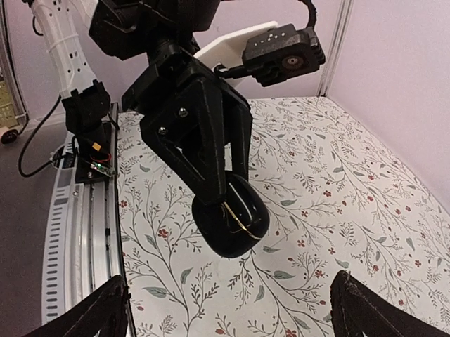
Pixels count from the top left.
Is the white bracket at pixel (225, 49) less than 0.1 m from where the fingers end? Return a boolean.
false
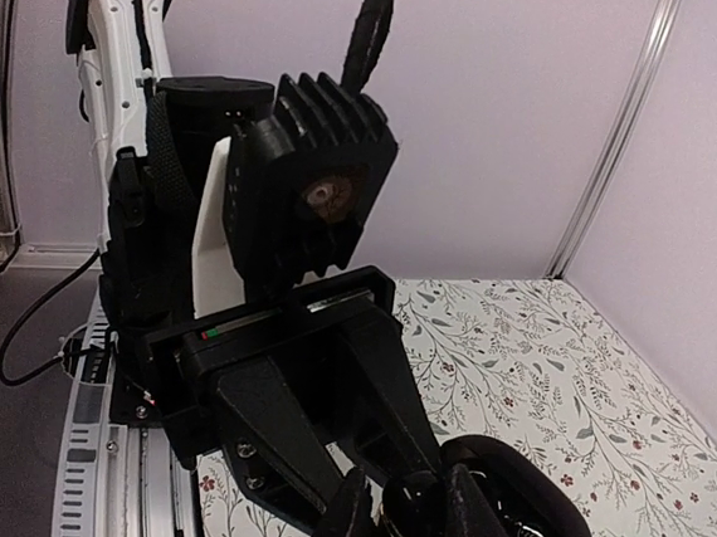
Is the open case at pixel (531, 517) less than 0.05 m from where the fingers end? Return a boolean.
true
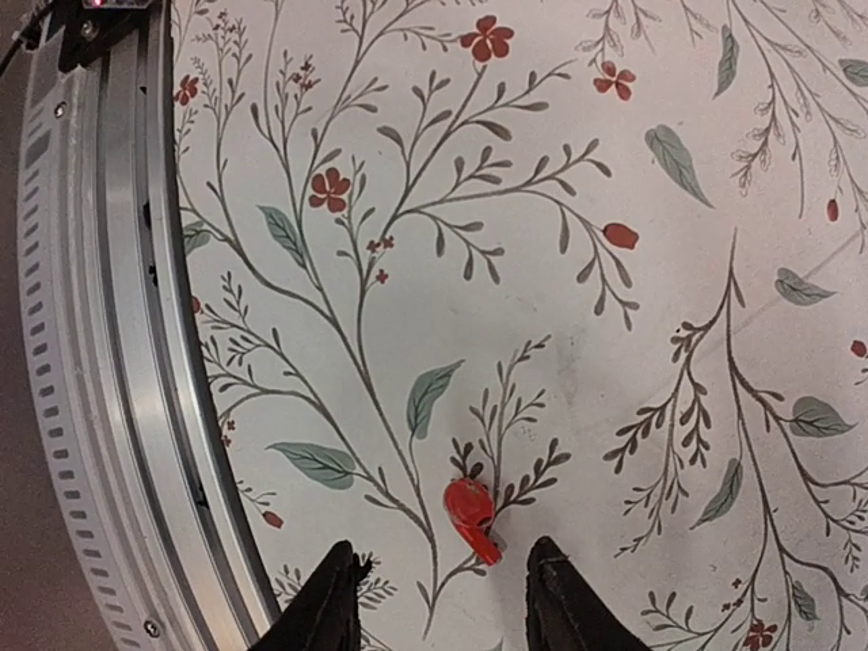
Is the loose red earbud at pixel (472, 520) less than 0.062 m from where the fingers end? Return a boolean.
true
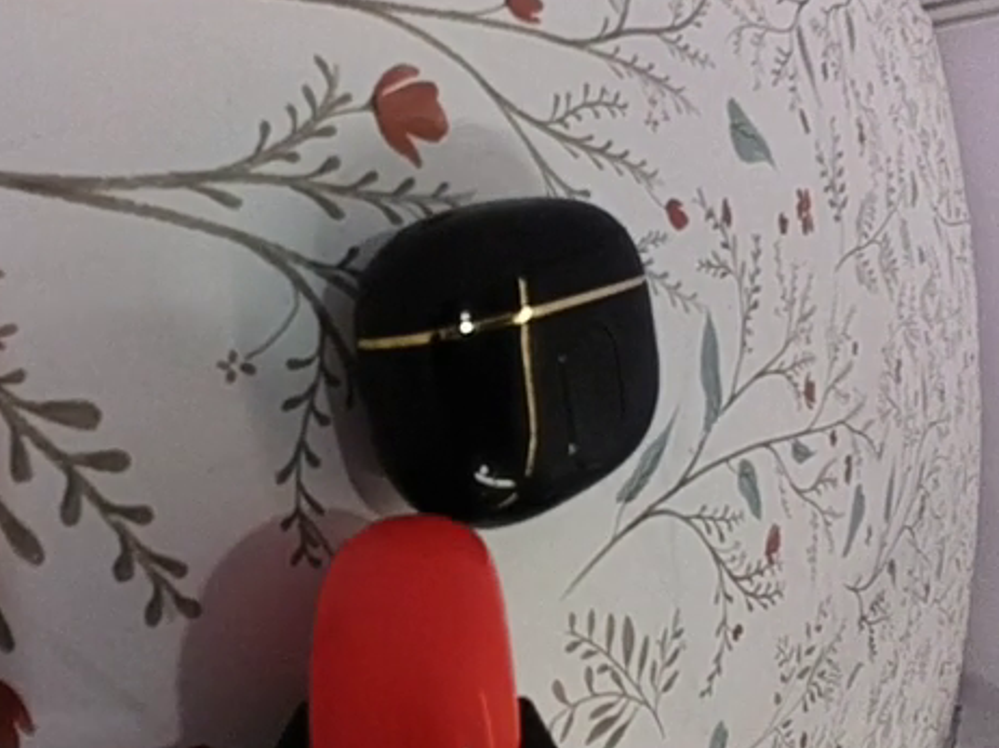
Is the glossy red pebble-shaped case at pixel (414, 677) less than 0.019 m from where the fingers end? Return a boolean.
false
